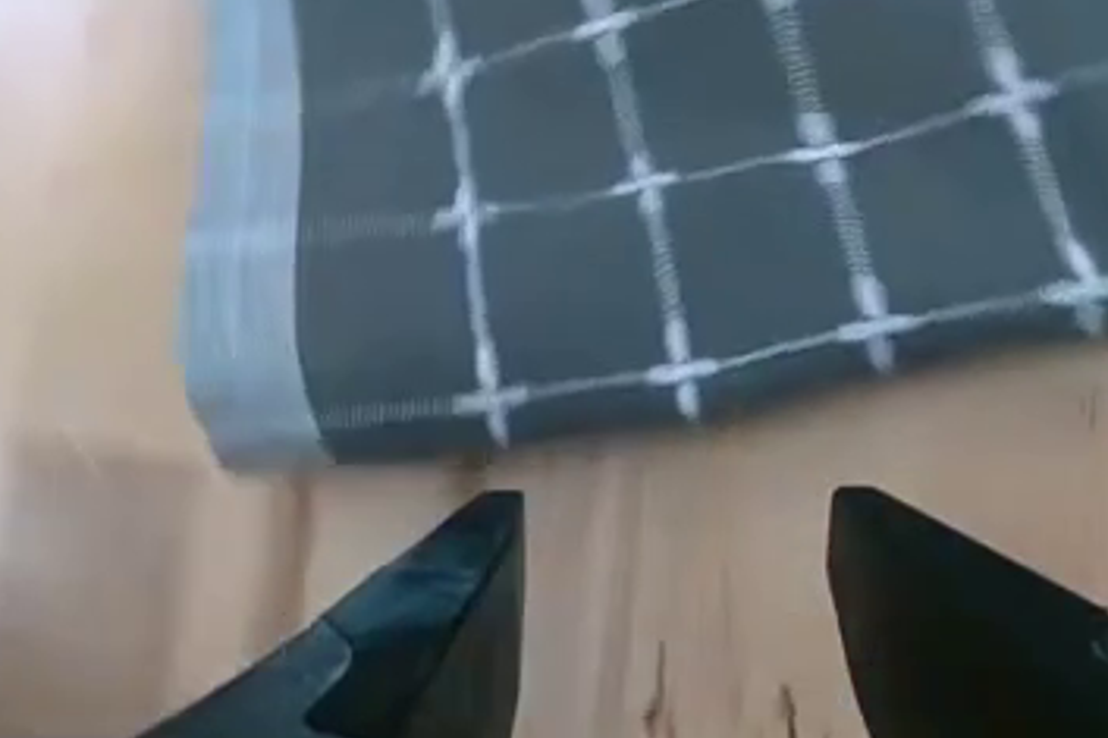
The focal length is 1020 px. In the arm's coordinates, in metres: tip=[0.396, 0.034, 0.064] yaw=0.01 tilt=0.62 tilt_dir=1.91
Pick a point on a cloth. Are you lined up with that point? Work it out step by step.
Cloth: pixel (745, 108)
Going straight down, the gripper lands at: (734, 575)
Gap right in the picture ≈ 0.005 m
Gap up in the picture ≈ 0.078 m
Picture right, in the arm's axes = (cos(yaw), sin(yaw)) = (cos(0.01), sin(0.01)) = (1.000, 0.010)
Picture up, in the arm's axes = (-sin(yaw), cos(yaw)) = (-0.010, 1.000)
Move = gap right × picture right + gap up × picture up = 0.005 × (1.000, 0.010) + 0.078 × (-0.010, 1.000) = (0.004, 0.078) m
Target = tip + move = (0.396, 0.034) + (0.004, 0.078) = (0.400, 0.112) m
Distance to move = √(0.004² + 0.078²) = 0.078 m
Lined up (within 0.02 m)? 0.078 ≥ 0.02, so no
